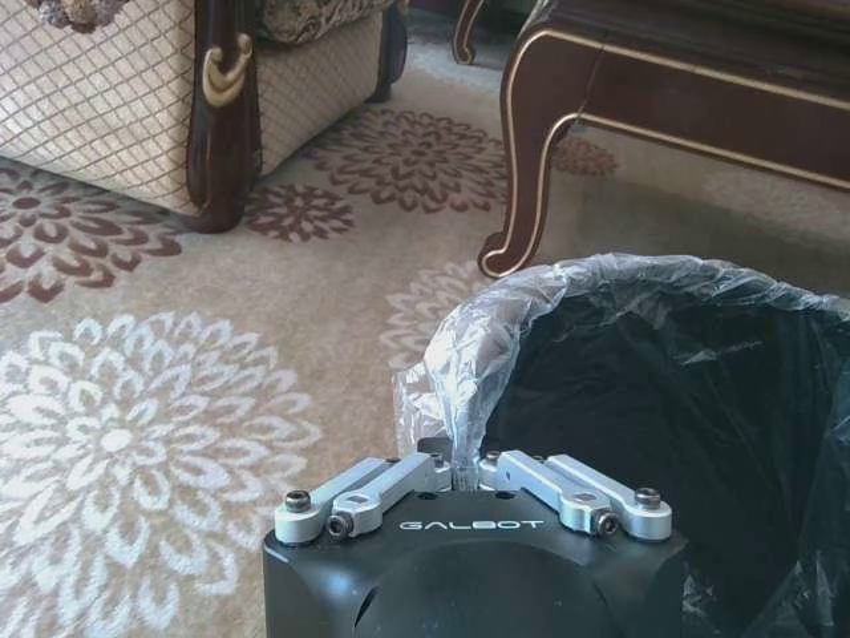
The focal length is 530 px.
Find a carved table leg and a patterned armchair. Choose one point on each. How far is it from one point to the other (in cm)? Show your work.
Carved table leg: pixel (550, 69), depth ≈ 72.5 cm
Patterned armchair: pixel (166, 106), depth ≈ 75.1 cm
Offset across the image ≈ 55.0 cm
Depth offset = 75.1 - 72.5 = 2.6 cm
Straight-line distance = √(offset across the image² + depth offset²) = √(55.0² + 2.6²) = 55.1 cm
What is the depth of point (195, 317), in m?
0.77
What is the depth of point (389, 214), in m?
1.07
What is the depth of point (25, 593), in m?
0.47
